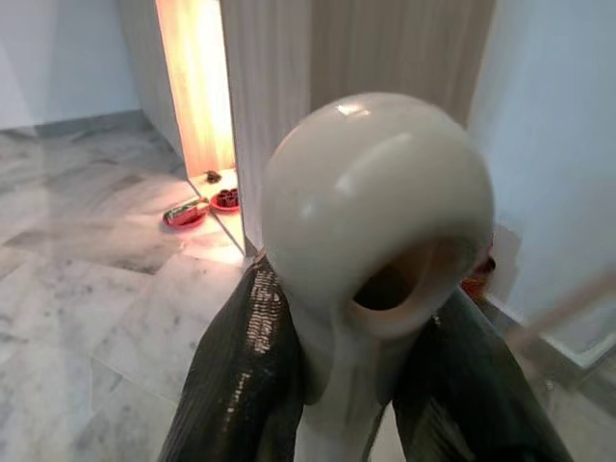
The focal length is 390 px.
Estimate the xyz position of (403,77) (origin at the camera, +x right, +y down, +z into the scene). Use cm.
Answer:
(18.9, -31.5, 80.5)

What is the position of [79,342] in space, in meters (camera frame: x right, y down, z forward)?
(-0.611, 0.294, 1.025)

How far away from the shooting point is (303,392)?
0.069 metres

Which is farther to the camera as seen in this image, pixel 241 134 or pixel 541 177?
pixel 241 134

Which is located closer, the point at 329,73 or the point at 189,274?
the point at 329,73

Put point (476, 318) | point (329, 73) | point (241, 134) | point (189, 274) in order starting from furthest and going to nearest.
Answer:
point (189, 274) > point (241, 134) > point (329, 73) > point (476, 318)

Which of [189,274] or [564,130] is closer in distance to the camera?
[564,130]

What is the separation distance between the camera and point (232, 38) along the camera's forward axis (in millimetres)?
907

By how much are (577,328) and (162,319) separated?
3.410ft

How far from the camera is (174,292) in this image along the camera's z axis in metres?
1.180

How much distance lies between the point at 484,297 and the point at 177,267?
36.88 inches

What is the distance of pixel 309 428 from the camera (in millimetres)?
85

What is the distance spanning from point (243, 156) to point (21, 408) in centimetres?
78.3

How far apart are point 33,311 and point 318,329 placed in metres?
1.334

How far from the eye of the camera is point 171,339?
1.036 metres

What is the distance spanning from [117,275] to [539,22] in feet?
4.237

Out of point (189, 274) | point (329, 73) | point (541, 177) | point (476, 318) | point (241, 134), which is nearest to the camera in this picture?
point (476, 318)

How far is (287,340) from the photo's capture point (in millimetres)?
62

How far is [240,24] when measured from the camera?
857 mm

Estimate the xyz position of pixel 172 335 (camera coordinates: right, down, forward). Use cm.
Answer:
(-37.2, 28.1, 104.6)

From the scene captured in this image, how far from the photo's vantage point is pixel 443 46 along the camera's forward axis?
0.817 m

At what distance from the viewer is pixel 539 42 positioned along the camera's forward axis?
0.795 m
